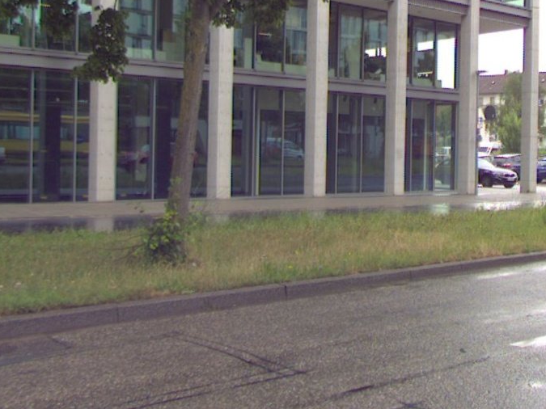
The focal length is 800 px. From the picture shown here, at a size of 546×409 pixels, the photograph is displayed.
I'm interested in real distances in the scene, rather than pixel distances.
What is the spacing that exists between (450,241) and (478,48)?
19.6m

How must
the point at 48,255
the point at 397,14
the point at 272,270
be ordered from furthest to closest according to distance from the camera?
the point at 397,14 → the point at 48,255 → the point at 272,270

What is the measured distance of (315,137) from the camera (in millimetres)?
25698

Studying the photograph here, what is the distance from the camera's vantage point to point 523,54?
3291 cm

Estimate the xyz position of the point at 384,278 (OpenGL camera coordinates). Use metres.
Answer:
(1.37, -0.86, -9.74)

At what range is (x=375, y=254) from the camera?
10.5 m

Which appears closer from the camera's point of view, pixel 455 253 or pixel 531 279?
pixel 531 279

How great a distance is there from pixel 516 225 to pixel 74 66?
855 cm

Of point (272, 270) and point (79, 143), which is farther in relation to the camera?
point (79, 143)

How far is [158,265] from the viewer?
961 cm

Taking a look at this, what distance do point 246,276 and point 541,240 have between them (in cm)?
611

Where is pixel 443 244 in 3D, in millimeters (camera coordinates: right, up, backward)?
(2557, -574, -11944)

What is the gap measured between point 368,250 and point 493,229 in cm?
470

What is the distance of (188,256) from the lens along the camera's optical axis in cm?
1021

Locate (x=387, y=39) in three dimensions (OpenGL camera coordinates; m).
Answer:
(4.05, 5.63, -27.96)

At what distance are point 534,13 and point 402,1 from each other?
316 inches

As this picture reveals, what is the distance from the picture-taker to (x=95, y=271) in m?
9.11

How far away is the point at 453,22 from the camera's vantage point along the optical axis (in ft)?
107

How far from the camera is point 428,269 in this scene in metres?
10.2

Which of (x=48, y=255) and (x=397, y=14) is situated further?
(x=397, y=14)

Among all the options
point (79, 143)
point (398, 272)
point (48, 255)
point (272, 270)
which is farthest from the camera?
point (79, 143)

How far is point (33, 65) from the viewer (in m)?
21.8

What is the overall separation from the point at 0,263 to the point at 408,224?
8.04m
